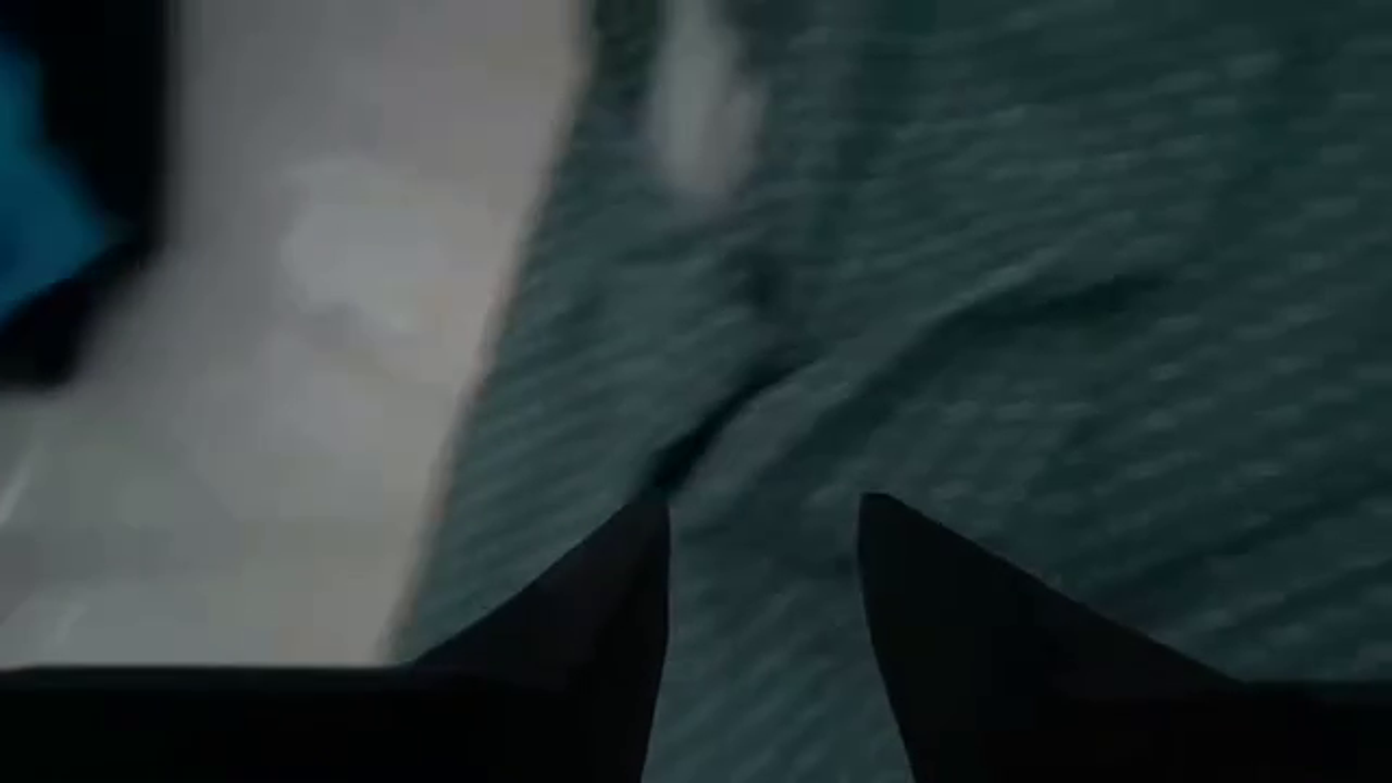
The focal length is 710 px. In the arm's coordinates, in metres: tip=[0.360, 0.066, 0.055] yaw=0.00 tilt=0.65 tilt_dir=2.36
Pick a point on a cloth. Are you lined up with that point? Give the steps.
Cloth: at (1023, 318)
Where the gripper would land if it went straight down: (867, 495)
Offset right in the picture ~ 0.034 m
Offset up in the picture ~ 0.038 m
Picture right, in the arm's axes = (cos(yaw), sin(yaw)) = (cos(0.00), sin(0.00)) = (1.000, 0.000)
Picture up, in the arm's axes = (-sin(yaw), cos(yaw)) = (0.000, 1.000)
Move = offset right * picture right + offset up * picture up = 0.034 * (1.000, 0.000) + 0.038 * (0.000, 1.000) = (0.034, 0.038) m
Goal = tip + move = (0.360, 0.066) + (0.034, 0.038) = (0.394, 0.104) m
Length of the move = sqrt(0.034**2 + 0.038**2) = 0.051 m
Lined up (within 0.02 m)? 0.051 >= 0.02, so no
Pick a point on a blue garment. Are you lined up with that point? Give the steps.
Blue garment: at (55, 231)
Where the gripper would land if it went straight down: (867, 495)
Offset right in the picture ~ -0.337 m
Offset up in the picture ~ 0.102 m
Picture right, in the arm's axes = (cos(yaw), sin(yaw)) = (cos(0.00), sin(0.00)) = (1.000, 0.000)
Picture up, in the arm's axes = (-sin(yaw), cos(yaw)) = (0.000, 1.000)
Move = offset right * picture right + offset up * picture up = -0.337 * (1.000, 0.000) + 0.102 * (0.000, 1.000) = (-0.337, 0.102) m
Goal = tip + move = (0.360, 0.066) + (-0.337, 0.102) = (0.023, 0.168) m
Length of the move = sqrt((-0.337)**2 + 0.102**2) = 0.352 m
Lined up (within 0.02 m)? 0.352 >= 0.02, so no
